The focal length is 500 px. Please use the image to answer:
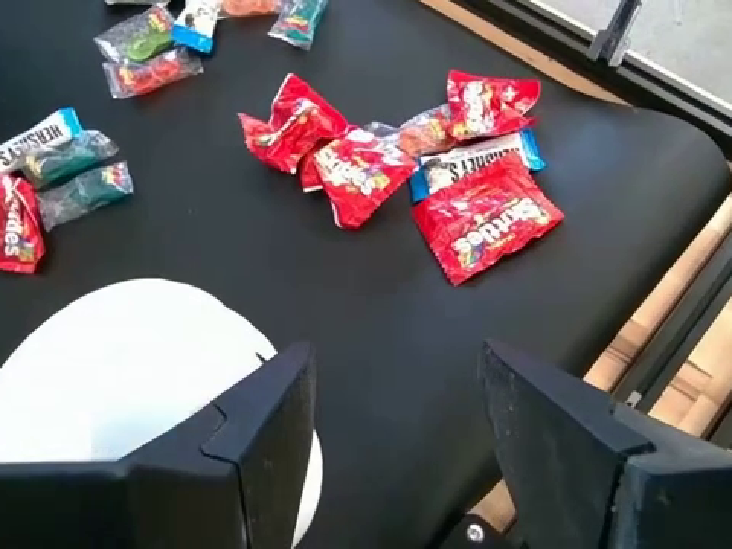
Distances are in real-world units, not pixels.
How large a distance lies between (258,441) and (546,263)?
11.41 inches

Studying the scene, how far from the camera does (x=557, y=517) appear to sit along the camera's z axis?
73mm

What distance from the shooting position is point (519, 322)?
1.014 ft

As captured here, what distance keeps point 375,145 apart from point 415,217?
2.40 inches

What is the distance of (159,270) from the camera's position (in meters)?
0.35

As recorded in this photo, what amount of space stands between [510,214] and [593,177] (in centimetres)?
6.9

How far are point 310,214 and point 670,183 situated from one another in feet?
0.80

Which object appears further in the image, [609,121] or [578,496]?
[609,121]

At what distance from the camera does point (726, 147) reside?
34.2 centimetres

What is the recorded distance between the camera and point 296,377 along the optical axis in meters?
0.08

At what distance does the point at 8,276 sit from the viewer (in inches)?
14.16

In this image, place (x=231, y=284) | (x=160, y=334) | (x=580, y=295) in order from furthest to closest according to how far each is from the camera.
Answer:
(x=231, y=284)
(x=580, y=295)
(x=160, y=334)

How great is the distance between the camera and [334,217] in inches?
13.88

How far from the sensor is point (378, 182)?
0.34 m

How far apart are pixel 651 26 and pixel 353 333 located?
1.60m

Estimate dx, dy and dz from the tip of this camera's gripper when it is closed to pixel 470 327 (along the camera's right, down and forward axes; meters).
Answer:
(0.057, 0.015, 0.203)

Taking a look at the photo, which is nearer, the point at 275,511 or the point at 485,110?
the point at 275,511

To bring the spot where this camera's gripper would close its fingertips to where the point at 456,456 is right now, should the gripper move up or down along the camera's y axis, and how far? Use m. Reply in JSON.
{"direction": "down", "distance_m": 0.087}

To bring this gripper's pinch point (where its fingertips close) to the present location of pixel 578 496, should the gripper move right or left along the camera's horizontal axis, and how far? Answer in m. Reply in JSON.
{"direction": "right", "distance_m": 0.021}

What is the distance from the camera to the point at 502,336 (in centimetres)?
30.8

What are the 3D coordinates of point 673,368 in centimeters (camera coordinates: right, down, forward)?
(18.3, 5.6, 29.5)

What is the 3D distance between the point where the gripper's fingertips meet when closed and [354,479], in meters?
0.21

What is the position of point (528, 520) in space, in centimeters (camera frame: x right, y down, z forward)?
(2.7, 4.1, 8.3)

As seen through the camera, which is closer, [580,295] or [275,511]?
[275,511]

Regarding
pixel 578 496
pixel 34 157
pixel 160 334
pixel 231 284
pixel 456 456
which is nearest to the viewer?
pixel 578 496

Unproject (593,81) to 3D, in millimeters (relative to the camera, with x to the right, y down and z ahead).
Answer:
(173, -147, 375)
